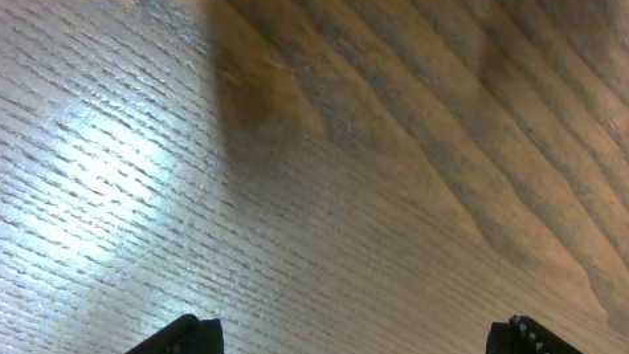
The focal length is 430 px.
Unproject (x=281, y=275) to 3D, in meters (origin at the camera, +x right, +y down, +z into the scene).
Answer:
(-0.011, 0.034, 0.150)

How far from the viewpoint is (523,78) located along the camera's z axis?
0.13m

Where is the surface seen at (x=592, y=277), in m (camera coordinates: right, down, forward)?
(0.119, 0.043, 0.171)

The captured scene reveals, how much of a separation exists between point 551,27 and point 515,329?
0.312ft

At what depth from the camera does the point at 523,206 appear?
0.15 m

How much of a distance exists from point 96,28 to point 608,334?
234mm

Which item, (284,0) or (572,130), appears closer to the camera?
(284,0)

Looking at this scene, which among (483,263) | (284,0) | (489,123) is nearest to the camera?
(284,0)

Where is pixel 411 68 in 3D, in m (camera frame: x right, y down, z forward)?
(0.029, -0.033, 0.129)

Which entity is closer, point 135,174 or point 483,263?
point 135,174

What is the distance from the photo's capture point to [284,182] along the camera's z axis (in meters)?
0.14

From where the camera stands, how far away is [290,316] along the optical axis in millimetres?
157

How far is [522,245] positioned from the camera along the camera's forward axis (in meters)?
0.16

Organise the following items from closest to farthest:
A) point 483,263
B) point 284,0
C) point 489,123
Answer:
1. point 284,0
2. point 489,123
3. point 483,263

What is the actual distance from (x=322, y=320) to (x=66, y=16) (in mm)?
122

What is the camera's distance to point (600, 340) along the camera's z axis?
0.614ft

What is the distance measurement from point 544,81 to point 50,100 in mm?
146

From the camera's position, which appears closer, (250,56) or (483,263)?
(250,56)

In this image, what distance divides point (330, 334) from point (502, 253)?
74 millimetres

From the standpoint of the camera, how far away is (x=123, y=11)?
115 millimetres

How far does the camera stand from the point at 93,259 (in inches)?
5.48

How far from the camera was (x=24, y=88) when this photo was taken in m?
0.12

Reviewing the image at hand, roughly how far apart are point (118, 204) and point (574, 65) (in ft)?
0.49
